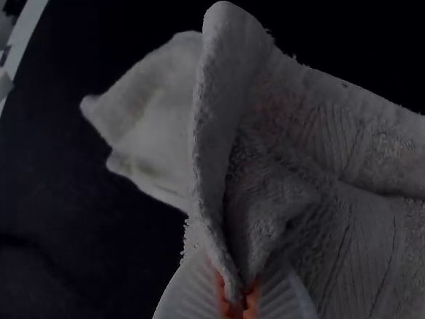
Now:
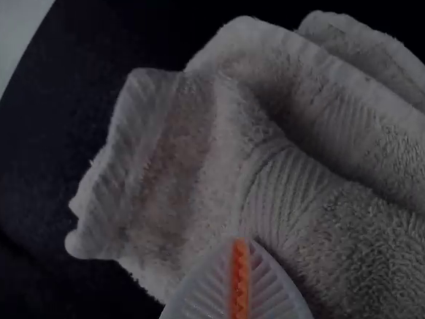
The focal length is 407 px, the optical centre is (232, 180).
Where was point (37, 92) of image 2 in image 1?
[24, 132]
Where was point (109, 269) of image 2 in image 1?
[94, 212]
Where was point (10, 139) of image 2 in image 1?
[8, 172]
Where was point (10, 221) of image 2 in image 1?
[19, 225]
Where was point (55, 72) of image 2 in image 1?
[35, 115]
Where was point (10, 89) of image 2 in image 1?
out of view
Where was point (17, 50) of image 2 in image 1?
out of view
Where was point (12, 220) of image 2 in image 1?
[20, 223]
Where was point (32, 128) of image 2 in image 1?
[25, 156]
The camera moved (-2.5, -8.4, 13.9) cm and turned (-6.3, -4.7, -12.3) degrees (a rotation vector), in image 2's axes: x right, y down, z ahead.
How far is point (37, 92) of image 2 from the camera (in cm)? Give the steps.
Same point in image 1: (24, 132)
Lens distortion: too large to triangulate
Depth ≈ 34.4 cm
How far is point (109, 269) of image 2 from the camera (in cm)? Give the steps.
Same point in image 1: (94, 212)
Lens distortion: too large to triangulate
Depth ≈ 21.8 cm
